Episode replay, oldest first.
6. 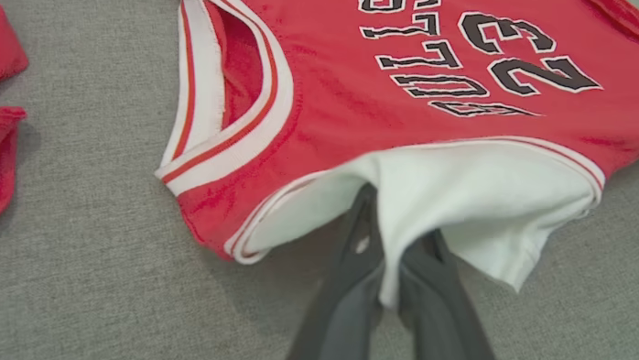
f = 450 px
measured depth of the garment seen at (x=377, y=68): 278 mm
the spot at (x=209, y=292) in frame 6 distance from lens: 199 mm
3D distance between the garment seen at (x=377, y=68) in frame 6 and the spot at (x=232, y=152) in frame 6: 113 mm
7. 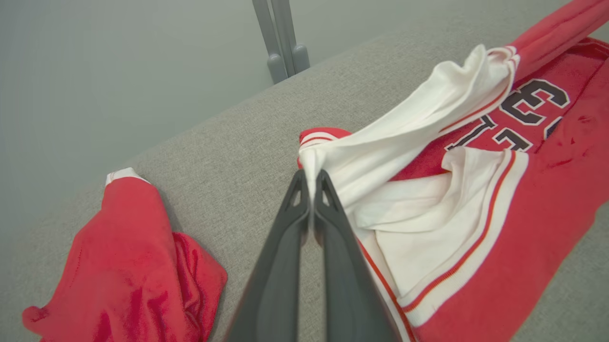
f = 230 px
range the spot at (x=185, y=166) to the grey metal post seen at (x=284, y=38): 443 mm
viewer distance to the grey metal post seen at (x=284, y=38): 563 mm
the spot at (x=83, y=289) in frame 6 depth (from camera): 193 mm
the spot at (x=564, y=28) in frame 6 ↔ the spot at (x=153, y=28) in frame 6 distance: 317 mm
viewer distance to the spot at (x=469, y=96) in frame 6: 277 mm
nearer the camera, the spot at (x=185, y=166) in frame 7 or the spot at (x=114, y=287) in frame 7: the spot at (x=114, y=287) in frame 7
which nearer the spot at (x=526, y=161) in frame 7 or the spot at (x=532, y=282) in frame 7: the spot at (x=532, y=282) in frame 7
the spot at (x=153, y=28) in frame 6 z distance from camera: 277 mm
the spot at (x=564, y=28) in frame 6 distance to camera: 353 mm
